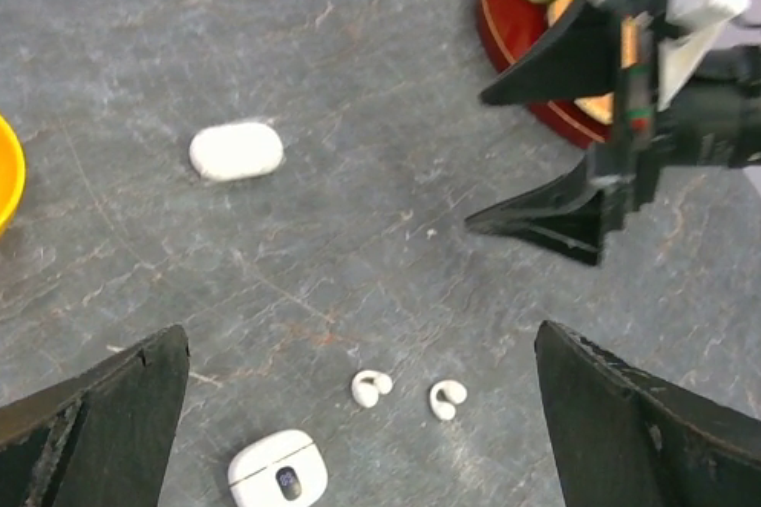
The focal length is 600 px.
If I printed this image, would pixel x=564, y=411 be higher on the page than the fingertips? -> No.
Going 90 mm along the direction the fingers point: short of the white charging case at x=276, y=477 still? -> no
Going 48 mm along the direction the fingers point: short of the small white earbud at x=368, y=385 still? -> yes
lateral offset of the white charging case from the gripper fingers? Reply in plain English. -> Roughly 49 mm to the left for the white charging case.
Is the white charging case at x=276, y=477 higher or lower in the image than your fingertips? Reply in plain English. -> In the image, the white charging case at x=276, y=477 appears lower than the fingertips.
